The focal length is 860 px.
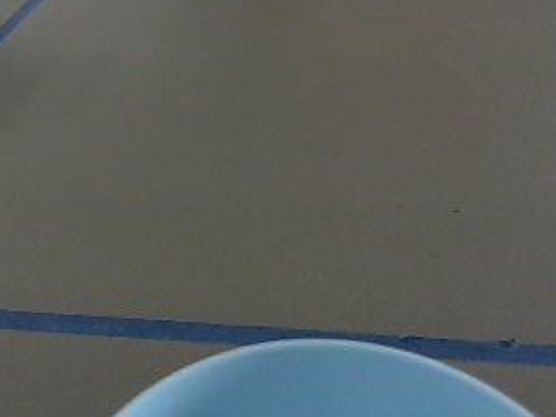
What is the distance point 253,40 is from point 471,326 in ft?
0.886

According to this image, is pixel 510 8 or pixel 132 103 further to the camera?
pixel 510 8

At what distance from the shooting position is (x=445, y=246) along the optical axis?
32.7 centimetres

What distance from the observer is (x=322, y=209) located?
1.147 ft

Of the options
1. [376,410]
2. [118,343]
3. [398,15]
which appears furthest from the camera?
[398,15]

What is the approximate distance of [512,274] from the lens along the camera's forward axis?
313mm

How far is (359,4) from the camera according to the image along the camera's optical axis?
1.842 feet

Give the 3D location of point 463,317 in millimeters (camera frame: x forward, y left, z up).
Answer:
(293, -61, -35)

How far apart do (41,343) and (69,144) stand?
140 mm

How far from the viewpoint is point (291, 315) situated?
0.293 m

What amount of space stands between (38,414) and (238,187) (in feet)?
0.461

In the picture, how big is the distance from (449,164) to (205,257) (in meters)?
0.123

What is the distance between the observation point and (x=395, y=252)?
1.066 feet

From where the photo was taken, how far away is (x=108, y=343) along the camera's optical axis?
281mm

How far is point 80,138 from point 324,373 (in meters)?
0.280

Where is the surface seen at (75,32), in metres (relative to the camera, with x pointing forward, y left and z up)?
(0.525, 0.126, 0.109)

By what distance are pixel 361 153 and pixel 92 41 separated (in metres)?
0.205

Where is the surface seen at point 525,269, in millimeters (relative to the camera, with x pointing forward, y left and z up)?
(316, -87, -21)

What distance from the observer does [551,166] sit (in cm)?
37.9

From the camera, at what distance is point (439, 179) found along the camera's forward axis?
370mm

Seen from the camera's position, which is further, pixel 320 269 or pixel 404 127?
pixel 404 127

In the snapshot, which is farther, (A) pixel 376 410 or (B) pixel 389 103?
(B) pixel 389 103

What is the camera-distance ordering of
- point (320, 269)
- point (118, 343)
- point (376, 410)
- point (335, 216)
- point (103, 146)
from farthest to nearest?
1. point (103, 146)
2. point (335, 216)
3. point (320, 269)
4. point (118, 343)
5. point (376, 410)
